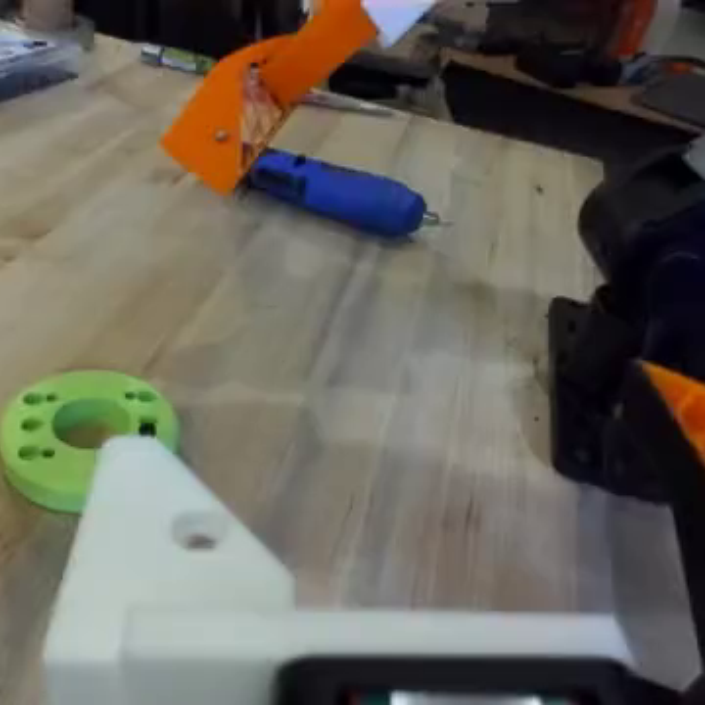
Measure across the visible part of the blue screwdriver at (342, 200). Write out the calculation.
True span ≈ 4.4 cm
Edge pixels: (334, 221), (354, 171)
Span in the image = √((354 - 334)² + (221 - 171)²) = 54 px
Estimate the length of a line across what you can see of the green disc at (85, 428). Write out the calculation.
True span ≈ 8.7 cm
Edge pixels: (9, 477), (151, 387)
Span in the image = √((151 - 9)² + (477 - 387)²) = 168 px
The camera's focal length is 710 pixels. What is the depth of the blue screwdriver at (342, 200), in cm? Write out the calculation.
Depth = focal length · true span / span in the image = 710 · 4.4 / 54 = 57.9 cm
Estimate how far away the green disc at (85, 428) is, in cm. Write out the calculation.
Depth = focal length · true span / span in the image = 710 · 8.7 / 168 = 36.8 cm
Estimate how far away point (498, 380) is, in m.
0.48
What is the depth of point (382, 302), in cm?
53.8
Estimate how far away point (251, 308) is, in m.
0.50
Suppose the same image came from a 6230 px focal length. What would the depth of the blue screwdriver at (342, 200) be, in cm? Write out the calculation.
Depth = focal length · true span / span in the image = 6230 · 4.4 / 54 = 507.6 cm
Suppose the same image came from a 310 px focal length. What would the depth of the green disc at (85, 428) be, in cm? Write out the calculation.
Depth = focal length · true span / span in the image = 310 · 8.7 / 168 = 16.1 cm
